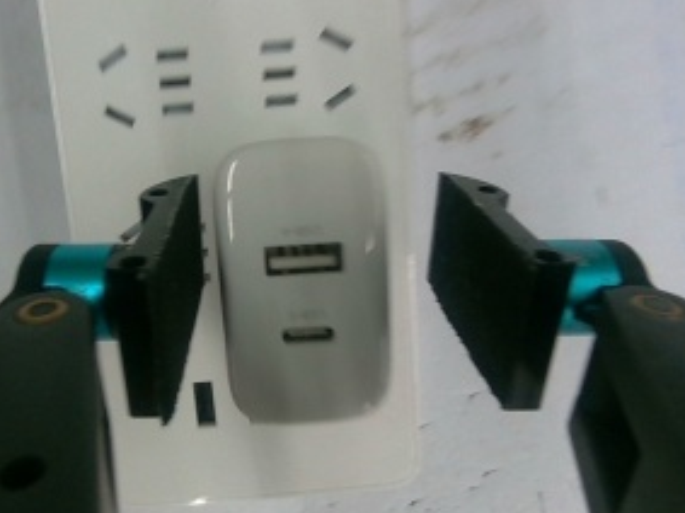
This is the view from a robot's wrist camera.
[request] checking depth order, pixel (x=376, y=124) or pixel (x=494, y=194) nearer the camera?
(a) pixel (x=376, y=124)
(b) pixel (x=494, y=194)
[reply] b
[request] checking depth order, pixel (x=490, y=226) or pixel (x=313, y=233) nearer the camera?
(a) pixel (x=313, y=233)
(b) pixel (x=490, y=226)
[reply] b
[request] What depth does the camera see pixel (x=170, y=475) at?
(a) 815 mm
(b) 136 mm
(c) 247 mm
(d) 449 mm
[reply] b
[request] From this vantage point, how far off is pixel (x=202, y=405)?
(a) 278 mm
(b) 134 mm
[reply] b
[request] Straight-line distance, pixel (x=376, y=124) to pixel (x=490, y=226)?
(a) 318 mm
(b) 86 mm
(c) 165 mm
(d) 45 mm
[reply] d
